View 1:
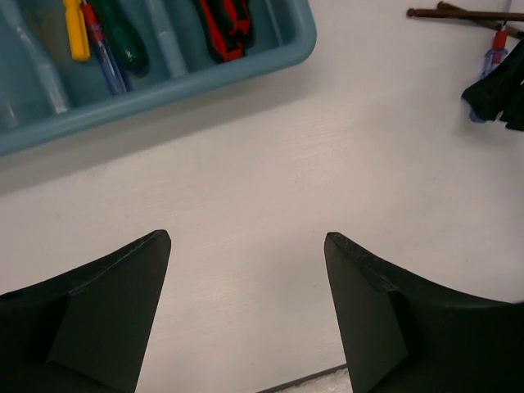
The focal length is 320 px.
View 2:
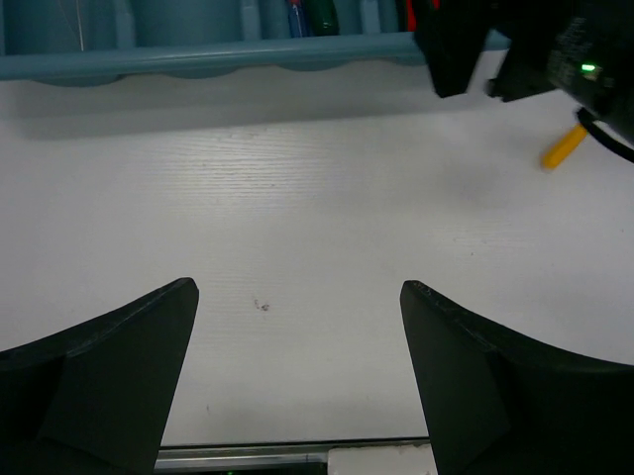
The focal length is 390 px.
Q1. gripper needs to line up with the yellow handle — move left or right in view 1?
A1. left

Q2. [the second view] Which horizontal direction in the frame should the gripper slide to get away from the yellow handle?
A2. left

